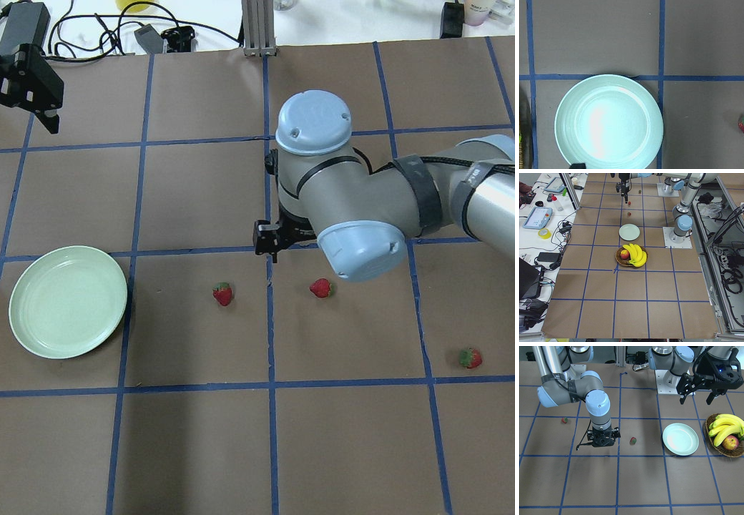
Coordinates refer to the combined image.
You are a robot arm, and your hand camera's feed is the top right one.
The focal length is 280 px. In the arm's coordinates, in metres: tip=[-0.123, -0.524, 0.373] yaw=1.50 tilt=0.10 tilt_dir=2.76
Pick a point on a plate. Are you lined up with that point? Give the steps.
Plate: at (608, 126)
Where the gripper would land: (655, 100)
Offset right in the image ≈ -0.089 m
Offset up in the image ≈ -0.049 m
Image right, in the arm's axes = (cos(yaw), sin(yaw)) = (cos(1.50), sin(1.50)) = (0.071, 0.997)
Image up, in the arm's axes = (-sin(yaw), cos(yaw)) = (-0.997, 0.071)
Move = offset right × image right + offset up × image up = -0.089 × (0.071, 0.997) + (-0.049) × (-0.997, 0.071) = (0.043, -0.092) m
New position = tip + move = (-0.123, -0.524) + (0.043, -0.092) = (-0.080, -0.616) m
Length of the move = √(0.043² + (-0.092)²) = 0.102 m
Lined up (within 0.02 m)? 0.102 ≥ 0.02, so no
